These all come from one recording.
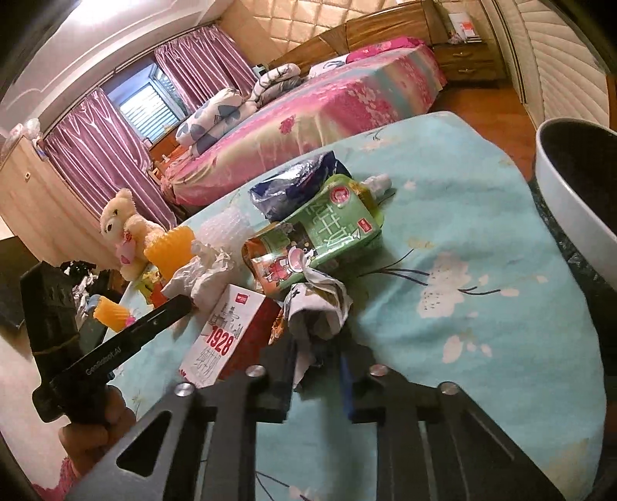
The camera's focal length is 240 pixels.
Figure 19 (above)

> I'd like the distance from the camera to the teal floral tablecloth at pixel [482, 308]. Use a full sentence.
The depth of the teal floral tablecloth at pixel [482, 308] is 0.097 meters.
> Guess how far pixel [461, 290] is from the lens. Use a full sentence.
Pixel [461, 290] appears at a camera distance of 0.109 meters.
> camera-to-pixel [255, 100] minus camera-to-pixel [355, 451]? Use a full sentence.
Along the optical axis, pixel [255, 100] lies beyond pixel [355, 451] by 1.428 meters.
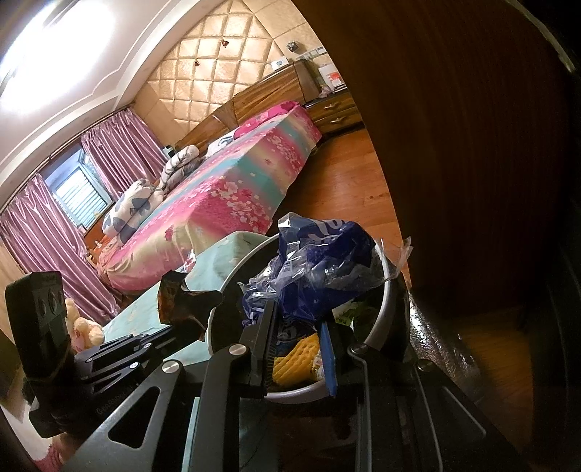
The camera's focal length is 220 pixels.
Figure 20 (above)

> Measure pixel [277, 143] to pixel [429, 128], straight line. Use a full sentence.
In the real scene, pixel [277, 143] and pixel [429, 128] are separated by 1.179 meters, point to point.
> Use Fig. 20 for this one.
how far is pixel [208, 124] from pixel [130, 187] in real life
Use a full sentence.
The straight-line distance between pixel [130, 187] and pixel [208, 124] is 1.299 meters.
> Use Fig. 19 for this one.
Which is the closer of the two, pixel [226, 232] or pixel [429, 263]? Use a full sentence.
Between pixel [226, 232] and pixel [429, 263], the lens is nearest to pixel [429, 263].
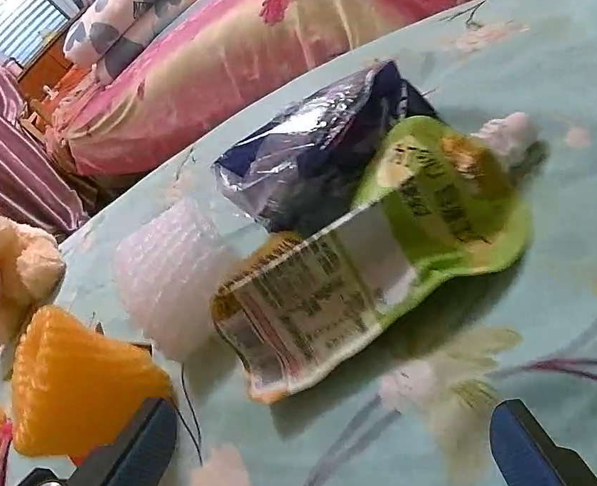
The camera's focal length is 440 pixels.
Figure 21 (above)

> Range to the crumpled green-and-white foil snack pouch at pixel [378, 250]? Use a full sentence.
The z-distance from the camera to the crumpled green-and-white foil snack pouch at pixel [378, 250] is 0.134 meters.
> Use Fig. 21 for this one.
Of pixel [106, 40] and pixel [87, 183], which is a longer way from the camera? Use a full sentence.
Of pixel [106, 40] and pixel [87, 183], the more distant from the viewpoint is pixel [87, 183].
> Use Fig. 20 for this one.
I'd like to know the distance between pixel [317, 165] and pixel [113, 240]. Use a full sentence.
The distance from pixel [317, 165] to pixel [113, 240] is 2.046 meters.
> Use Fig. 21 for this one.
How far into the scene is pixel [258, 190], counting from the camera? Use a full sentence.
The camera sees pixel [258, 190] at a depth of 0.172 meters.
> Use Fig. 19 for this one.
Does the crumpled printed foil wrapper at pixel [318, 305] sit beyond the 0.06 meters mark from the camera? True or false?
True.
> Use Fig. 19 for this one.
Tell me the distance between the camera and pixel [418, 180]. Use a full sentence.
Pixel [418, 180] sits 0.174 meters from the camera.
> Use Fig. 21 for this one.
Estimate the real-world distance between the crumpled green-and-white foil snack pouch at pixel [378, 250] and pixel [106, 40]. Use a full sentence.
The crumpled green-and-white foil snack pouch at pixel [378, 250] and pixel [106, 40] are 1.609 meters apart.
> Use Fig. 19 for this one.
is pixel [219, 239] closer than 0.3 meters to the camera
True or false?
True.
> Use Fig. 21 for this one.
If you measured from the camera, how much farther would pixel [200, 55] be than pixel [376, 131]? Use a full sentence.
The depth of pixel [200, 55] exceeds that of pixel [376, 131] by 0.579 meters.
